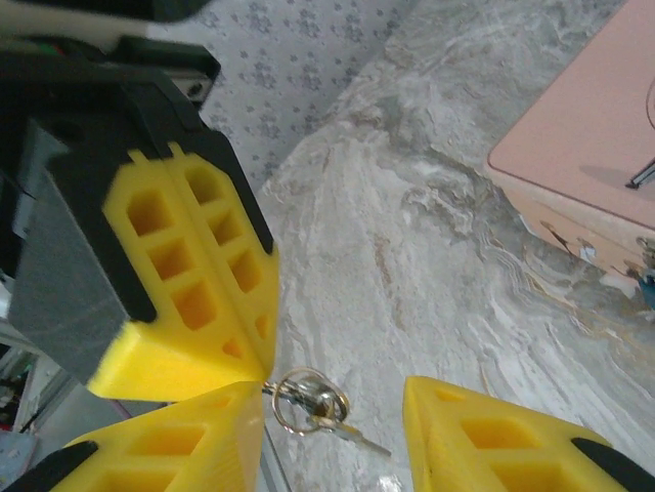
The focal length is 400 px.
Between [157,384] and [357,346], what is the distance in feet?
0.972

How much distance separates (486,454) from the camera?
0.060 m

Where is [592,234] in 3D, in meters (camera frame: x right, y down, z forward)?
(0.154, -0.007, 0.233)

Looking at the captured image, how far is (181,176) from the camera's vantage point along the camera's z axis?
0.366 feet

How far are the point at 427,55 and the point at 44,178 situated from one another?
1.896 feet

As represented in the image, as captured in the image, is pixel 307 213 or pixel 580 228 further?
pixel 307 213

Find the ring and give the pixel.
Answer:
[307,400]

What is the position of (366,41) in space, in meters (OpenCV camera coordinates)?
(0.069, -0.376, 0.733)

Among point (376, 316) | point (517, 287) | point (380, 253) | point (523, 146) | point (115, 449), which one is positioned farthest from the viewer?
point (380, 253)

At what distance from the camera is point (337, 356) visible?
38.5cm

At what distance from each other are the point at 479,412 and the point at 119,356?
0.242ft

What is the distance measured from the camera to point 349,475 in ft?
1.028

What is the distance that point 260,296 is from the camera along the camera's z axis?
0.114 meters

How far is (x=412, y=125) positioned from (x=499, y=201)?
0.609 ft

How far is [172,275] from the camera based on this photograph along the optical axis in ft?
0.326

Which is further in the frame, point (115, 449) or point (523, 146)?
point (523, 146)

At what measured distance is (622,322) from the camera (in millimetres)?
249

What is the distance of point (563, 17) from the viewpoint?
42.5cm
